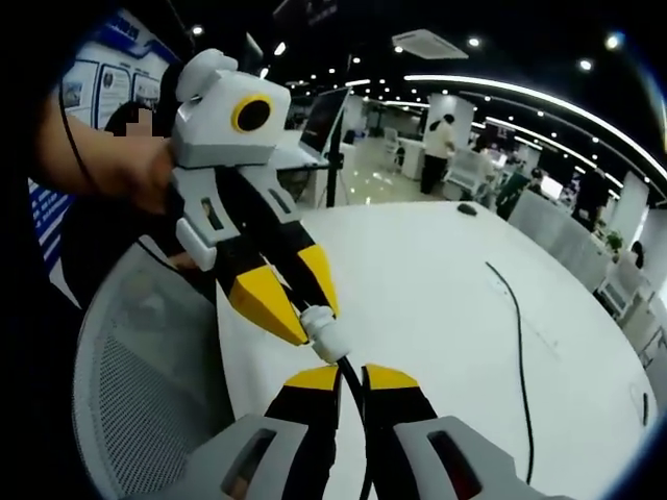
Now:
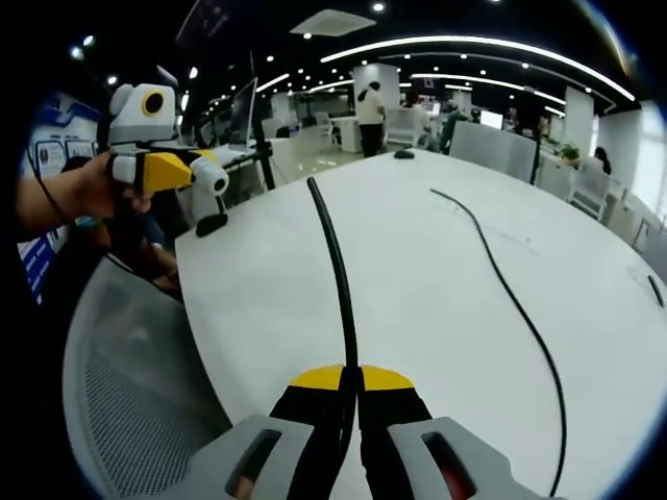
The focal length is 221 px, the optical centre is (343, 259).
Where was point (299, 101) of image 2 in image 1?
[372, 109]
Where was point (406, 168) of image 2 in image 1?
[467, 225]
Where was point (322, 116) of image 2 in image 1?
[391, 132]
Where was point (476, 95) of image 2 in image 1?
[543, 157]
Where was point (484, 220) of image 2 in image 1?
[524, 310]
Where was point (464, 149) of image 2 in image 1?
[523, 220]
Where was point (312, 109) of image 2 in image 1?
[382, 121]
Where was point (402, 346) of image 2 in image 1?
hidden
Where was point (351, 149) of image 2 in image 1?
[411, 174]
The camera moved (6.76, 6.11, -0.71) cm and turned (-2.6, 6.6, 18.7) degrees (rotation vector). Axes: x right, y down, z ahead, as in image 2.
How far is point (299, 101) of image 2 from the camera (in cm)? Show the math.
Same point in image 1: (372, 109)
Lens distortion: too large to triangulate
Depth by eye ~ 484.0 cm
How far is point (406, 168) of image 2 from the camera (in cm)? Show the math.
Same point in image 1: (467, 225)
Lens distortion: too large to triangulate
Depth by eye ~ 78.3 cm
